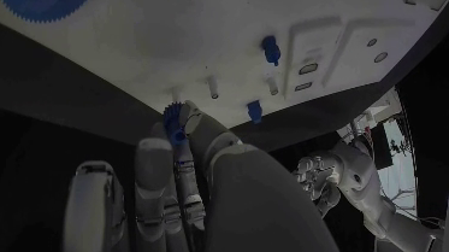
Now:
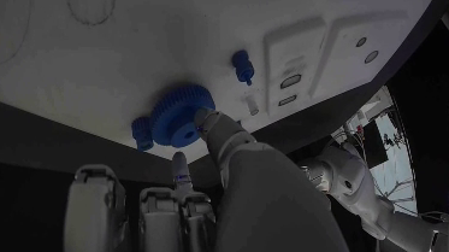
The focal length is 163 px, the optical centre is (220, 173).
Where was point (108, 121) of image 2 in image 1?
[147, 82]
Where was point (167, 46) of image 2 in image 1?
[214, 22]
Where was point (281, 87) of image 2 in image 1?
[299, 73]
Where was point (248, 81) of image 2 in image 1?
[275, 62]
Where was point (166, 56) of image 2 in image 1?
[211, 30]
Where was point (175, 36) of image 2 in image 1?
[221, 15]
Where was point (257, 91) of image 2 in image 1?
[277, 73]
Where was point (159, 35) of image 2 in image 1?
[209, 12]
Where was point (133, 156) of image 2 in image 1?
[158, 121]
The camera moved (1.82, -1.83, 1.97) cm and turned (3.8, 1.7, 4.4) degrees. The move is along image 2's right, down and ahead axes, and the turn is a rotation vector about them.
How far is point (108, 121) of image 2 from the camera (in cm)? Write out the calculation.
In image 1: (147, 82)
Lens distortion: too large to triangulate
Depth ~ 12.0 cm
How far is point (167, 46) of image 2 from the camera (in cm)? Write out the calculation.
In image 1: (214, 22)
Lens distortion: too large to triangulate
Depth ~ 8.5 cm
